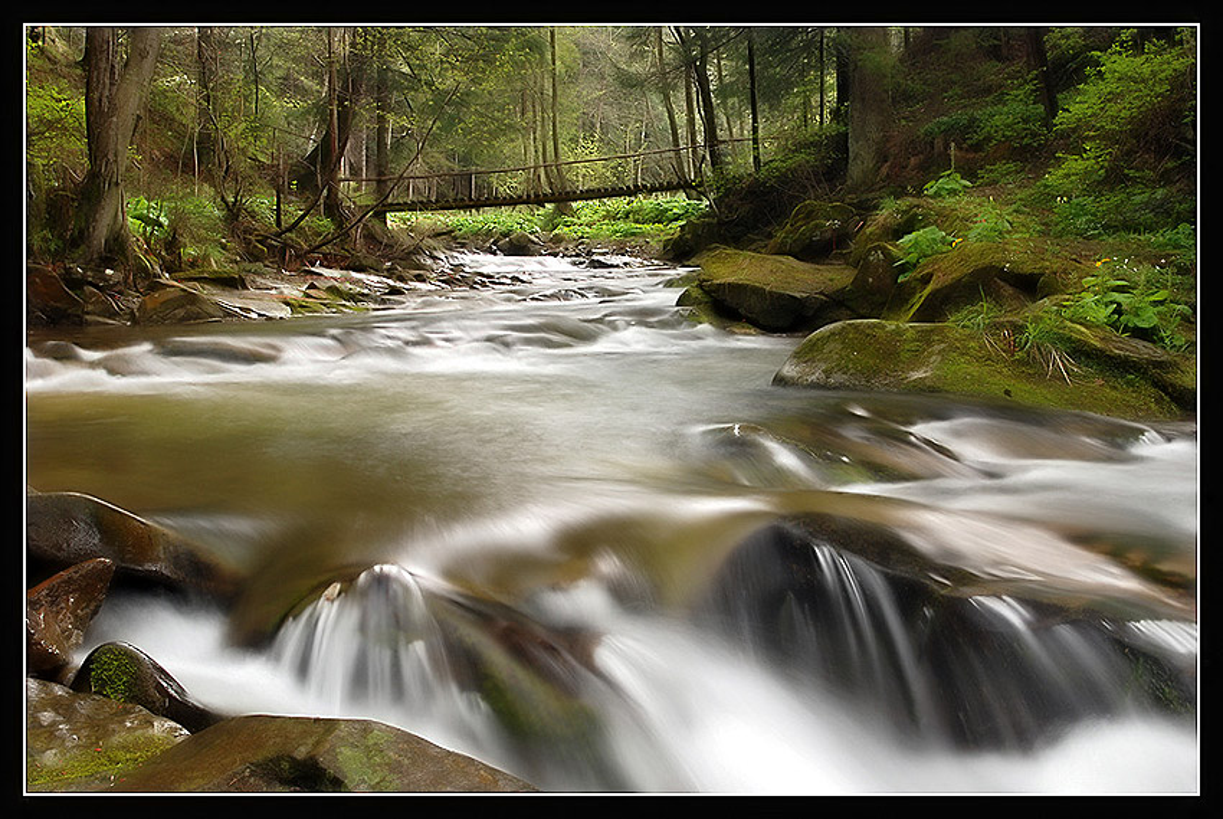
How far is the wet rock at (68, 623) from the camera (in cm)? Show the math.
Edges: (98, 557), (34, 676)
Physical size ~ 37.9 cm
Size in pixels = sqrt((98 - 34)**2 + (676 - 557)**2) = 135 px
Focal length ~ 750 px
Depth = focal length * physical size / size in pixels = 750 * 37.9 / 135 = 210.6 cm
